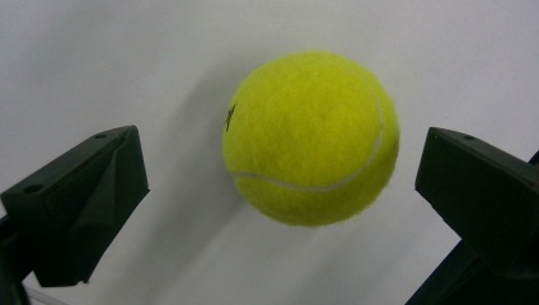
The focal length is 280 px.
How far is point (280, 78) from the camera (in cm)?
8.7
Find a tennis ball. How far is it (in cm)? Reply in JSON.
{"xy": [312, 130], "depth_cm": 8.0}
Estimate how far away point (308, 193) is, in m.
0.084
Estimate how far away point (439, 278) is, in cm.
18.6
